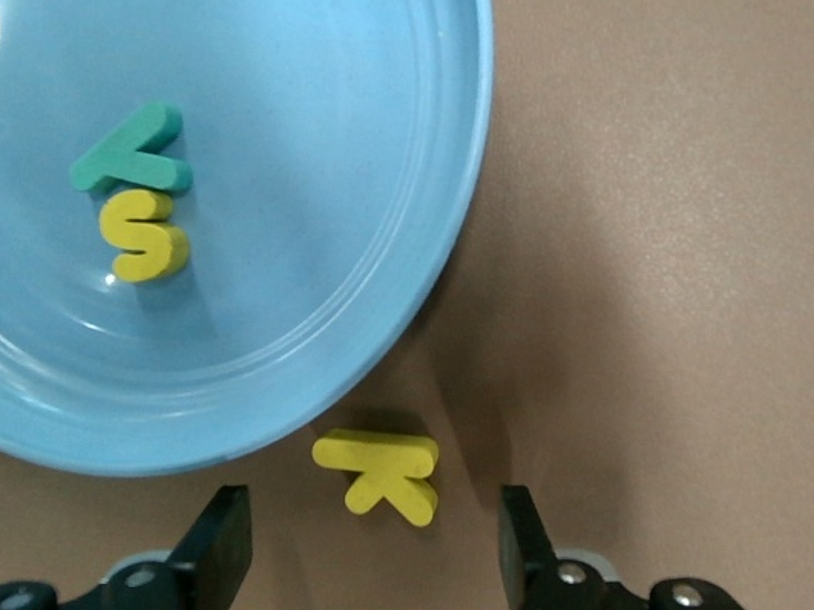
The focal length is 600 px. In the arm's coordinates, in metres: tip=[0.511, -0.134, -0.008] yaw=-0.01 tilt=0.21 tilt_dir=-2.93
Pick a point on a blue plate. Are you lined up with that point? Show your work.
Blue plate: pixel (316, 43)
Spot straight below the gripper: (373, 511)
Error right in the picture ≈ -0.012 m
Error up in the picture ≈ 0.127 m
Picture right, in the arm's axes = (cos(yaw), sin(yaw)) = (cos(-0.01), sin(-0.01)) = (1.000, -0.010)
Picture up, in the arm's axes = (-sin(yaw), cos(yaw)) = (0.010, 1.000)
Move = error right × picture right + error up × picture up = -0.012 × (1.000, -0.010) + 0.127 × (0.010, 1.000) = (-0.011, 0.127) m
Target = tip + move = (0.511, -0.134) + (-0.011, 0.127) = (0.500, -0.007) m
Length of the move = √((-0.011)² + 0.127²) = 0.127 m
Lined up (within 0.02 m)? 0.127 ≥ 0.02, so no
